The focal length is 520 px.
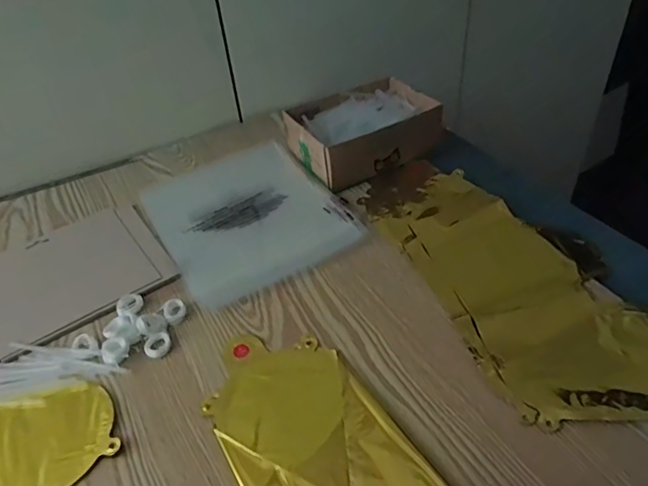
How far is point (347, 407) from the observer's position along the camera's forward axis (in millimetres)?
451

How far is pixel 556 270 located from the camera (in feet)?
1.820

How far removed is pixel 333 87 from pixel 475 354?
1.933 feet

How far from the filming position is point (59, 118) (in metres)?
0.722

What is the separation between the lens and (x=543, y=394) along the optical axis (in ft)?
1.468

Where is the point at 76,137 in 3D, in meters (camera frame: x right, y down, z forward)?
(-0.350, -0.150, 0.740)

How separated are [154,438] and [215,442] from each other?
0.180 ft

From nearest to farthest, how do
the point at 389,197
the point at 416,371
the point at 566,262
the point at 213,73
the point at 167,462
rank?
the point at 167,462 → the point at 416,371 → the point at 566,262 → the point at 389,197 → the point at 213,73

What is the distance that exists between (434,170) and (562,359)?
319mm

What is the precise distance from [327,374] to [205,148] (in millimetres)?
461

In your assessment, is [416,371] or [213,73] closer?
[416,371]

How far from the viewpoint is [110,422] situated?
46.1cm

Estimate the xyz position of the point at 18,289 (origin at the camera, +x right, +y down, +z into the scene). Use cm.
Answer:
(-34.8, 5.3, 59.7)

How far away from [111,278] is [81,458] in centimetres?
21.8

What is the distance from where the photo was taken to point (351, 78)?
0.931 meters

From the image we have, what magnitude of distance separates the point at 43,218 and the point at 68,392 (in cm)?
30.3

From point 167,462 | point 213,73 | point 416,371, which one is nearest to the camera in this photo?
point 167,462

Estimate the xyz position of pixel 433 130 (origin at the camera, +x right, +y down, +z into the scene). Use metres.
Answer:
(0.149, -0.154, 0.714)

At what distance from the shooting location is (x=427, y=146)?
715 millimetres

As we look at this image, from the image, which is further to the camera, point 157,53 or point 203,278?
point 157,53

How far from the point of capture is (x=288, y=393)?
1.545 feet

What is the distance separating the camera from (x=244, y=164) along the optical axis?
0.728 meters

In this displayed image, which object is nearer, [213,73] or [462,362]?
[462,362]
